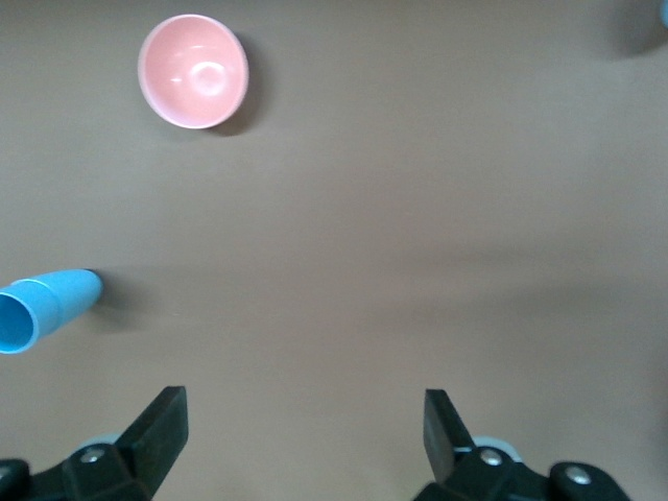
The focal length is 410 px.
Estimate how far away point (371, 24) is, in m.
0.533
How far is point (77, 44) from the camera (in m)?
0.554
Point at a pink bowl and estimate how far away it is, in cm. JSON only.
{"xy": [193, 63], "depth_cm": 53.7}
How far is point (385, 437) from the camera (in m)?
0.653
